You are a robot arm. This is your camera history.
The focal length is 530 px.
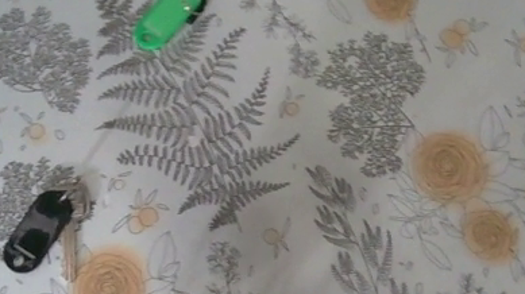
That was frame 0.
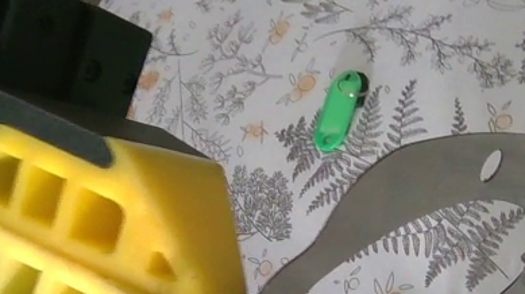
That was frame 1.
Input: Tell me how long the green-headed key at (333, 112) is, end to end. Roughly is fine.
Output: 5 centimeters
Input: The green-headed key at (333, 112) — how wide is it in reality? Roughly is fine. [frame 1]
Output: 2 centimeters
